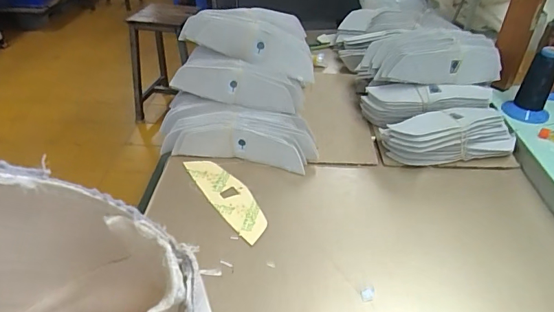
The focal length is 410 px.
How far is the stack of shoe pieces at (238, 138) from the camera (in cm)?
62.0
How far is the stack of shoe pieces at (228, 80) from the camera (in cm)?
64.3
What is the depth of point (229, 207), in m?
0.550
